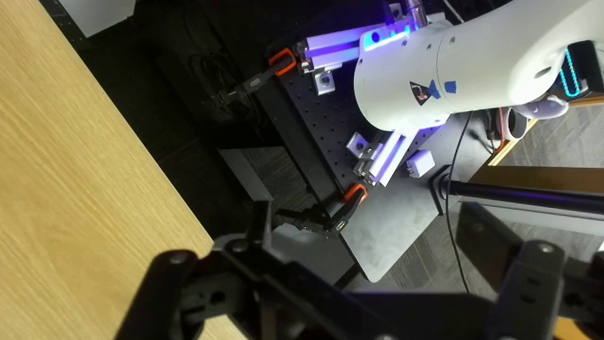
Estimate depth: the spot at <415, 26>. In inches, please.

20 in.

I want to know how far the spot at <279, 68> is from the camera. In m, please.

0.52 m.

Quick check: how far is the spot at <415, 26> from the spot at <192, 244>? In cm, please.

45 cm.

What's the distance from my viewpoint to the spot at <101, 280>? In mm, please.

432 mm.

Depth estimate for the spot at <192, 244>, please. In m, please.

0.49 m.

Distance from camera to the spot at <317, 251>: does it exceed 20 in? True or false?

True.

